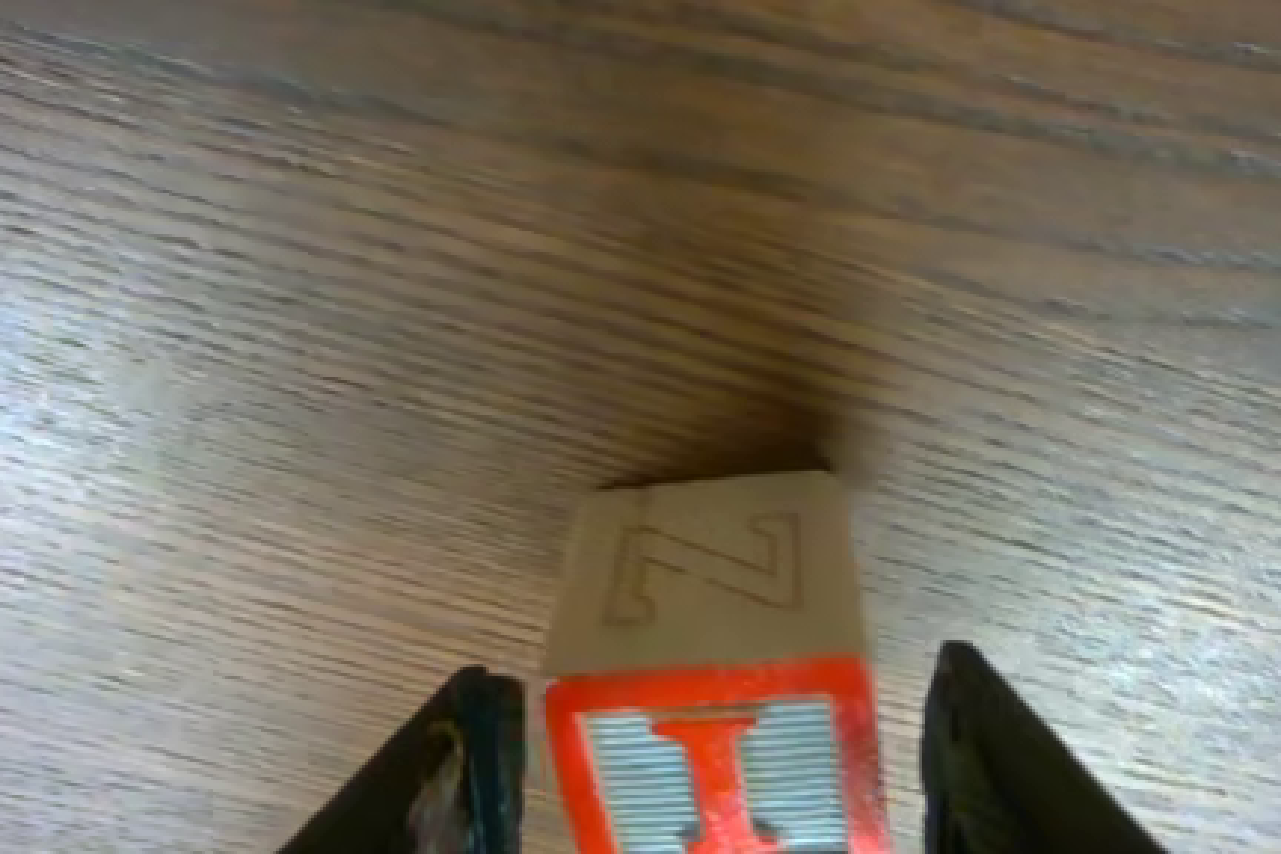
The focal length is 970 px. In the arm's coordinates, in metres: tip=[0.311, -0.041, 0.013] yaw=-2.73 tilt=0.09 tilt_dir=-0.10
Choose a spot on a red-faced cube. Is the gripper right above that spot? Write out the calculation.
Red-faced cube: pixel (710, 686)
Spot straight below the gripper: (679, 716)
Gap right in the picture ≈ 0.003 m
Gap up in the picture ≈ 0.012 m
Picture right, in the arm's axes = (cos(yaw), sin(yaw)) = (cos(-2.73), sin(-2.73)) = (-0.916, -0.400)
Picture up, in the arm's axes = (-sin(yaw), cos(yaw)) = (0.400, -0.916)
Move = gap right · picture right + gap up · picture up = 0.003 · (-0.916, -0.400) + 0.012 · (0.400, -0.916) = (0.002, -0.012) m
Goal = tip + move = (0.311, -0.041) + (0.002, -0.012) = (0.313, -0.053) m
Length of the move = √(0.002² + (-0.012)²) = 0.012 m
Lined up (within 0.02 m)? 0.012 < 0.02, so yes
